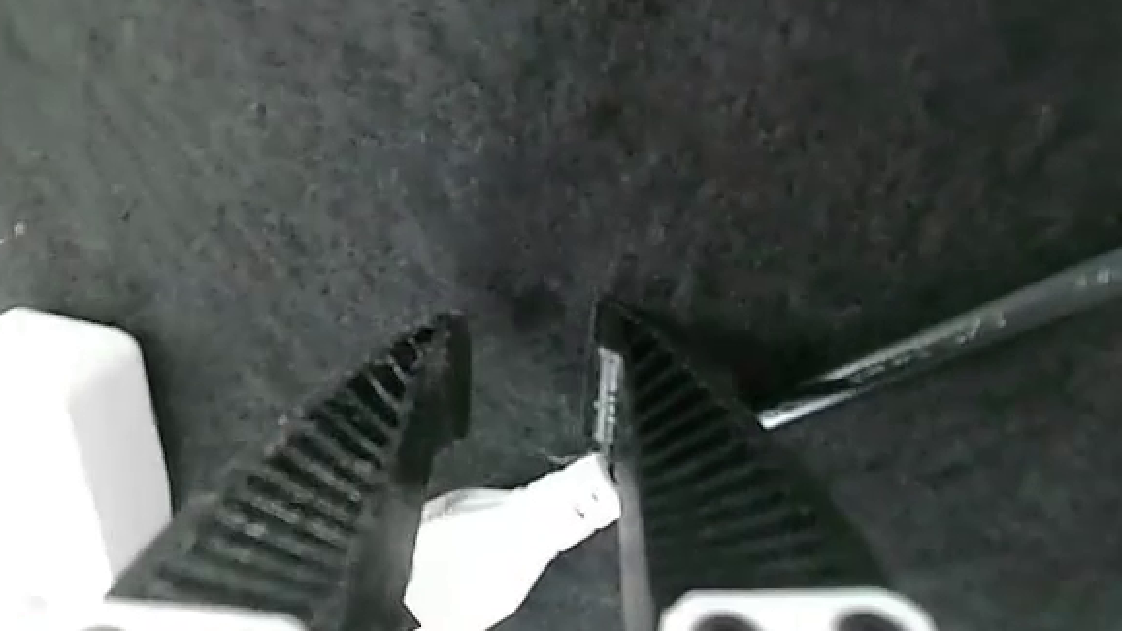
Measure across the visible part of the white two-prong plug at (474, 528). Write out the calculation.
Actual size ≈ 2.0 cm
Edge pixels: (443, 495), (532, 589)
Size in the image = √((532 - 443)² + (589 - 495)²) = 129 px
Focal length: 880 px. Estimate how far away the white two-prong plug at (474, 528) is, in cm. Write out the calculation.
Depth = focal length × actual size / size in the image = 880 × 2.0 / 129 = 13.6 cm
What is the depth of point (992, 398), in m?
0.11
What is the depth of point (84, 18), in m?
0.14
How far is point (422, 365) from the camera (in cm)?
11.3
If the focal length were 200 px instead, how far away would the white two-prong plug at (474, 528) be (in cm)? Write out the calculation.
Depth = focal length × actual size / size in the image = 200 × 2.0 / 129 = 3.1 cm
